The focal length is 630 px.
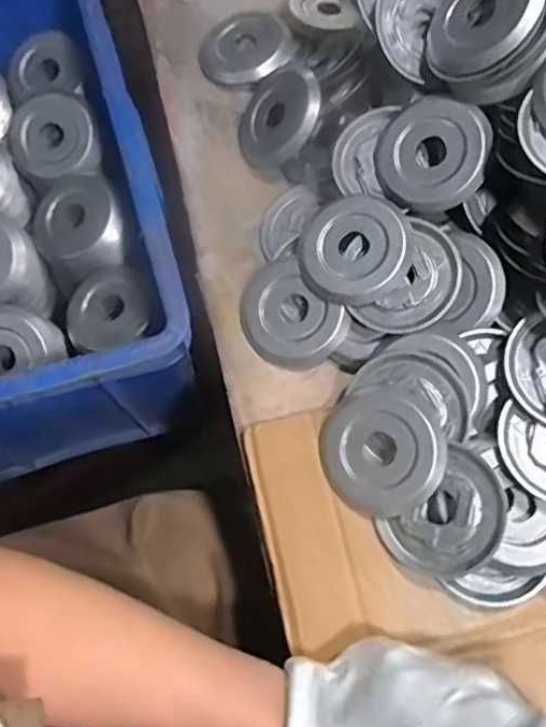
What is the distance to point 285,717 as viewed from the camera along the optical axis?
360 mm

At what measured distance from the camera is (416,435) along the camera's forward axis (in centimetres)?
41.7

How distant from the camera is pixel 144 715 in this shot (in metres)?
0.343

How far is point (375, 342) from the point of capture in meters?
0.457

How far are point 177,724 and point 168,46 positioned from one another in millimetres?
558

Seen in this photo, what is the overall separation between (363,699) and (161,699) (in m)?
0.109

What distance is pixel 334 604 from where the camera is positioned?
415 mm

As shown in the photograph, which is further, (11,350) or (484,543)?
(11,350)

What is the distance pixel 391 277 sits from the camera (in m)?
0.447

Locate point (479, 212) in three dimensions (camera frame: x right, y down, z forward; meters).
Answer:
(0.154, -0.113, 0.456)

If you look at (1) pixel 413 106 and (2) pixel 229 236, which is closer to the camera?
(1) pixel 413 106

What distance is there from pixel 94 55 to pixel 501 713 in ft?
1.765

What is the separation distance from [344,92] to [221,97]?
12.6 cm

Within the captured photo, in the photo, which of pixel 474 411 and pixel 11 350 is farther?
pixel 11 350

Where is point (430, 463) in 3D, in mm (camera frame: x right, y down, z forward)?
(103, 65, 411)

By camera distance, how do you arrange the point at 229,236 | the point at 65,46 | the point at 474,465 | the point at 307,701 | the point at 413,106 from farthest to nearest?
the point at 65,46 > the point at 229,236 > the point at 413,106 > the point at 474,465 > the point at 307,701

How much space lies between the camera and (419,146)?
45.8 cm

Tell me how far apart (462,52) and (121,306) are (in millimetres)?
330

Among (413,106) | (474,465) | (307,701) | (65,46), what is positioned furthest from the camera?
(65,46)

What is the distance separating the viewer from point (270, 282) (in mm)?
477

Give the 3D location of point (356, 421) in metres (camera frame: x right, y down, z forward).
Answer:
(0.058, 0.040, 0.437)

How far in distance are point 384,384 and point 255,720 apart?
0.216 meters

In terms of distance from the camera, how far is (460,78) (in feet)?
1.426
